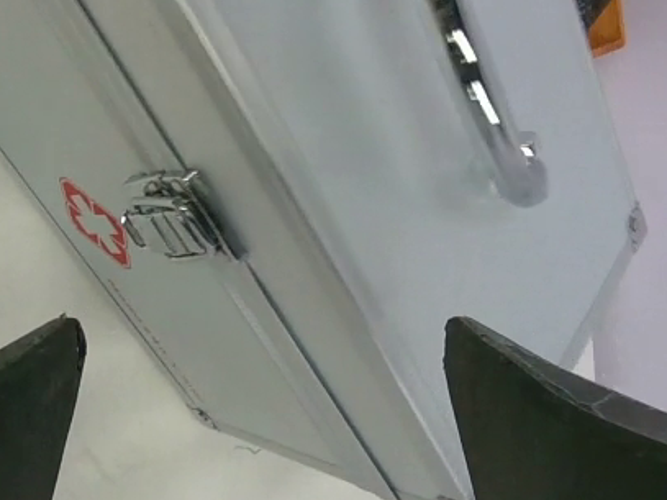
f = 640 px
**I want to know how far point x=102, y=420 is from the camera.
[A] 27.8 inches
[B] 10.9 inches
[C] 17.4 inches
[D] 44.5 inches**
[B] 10.9 inches

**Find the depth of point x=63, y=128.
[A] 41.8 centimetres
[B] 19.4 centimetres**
[B] 19.4 centimetres

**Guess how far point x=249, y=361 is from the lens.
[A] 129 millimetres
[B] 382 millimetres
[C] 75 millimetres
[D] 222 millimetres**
[D] 222 millimetres

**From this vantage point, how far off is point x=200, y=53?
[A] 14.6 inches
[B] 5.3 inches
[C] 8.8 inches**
[B] 5.3 inches

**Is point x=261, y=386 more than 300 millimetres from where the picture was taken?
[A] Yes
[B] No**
[B] No

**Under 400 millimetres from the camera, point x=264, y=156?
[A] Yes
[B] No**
[A] Yes

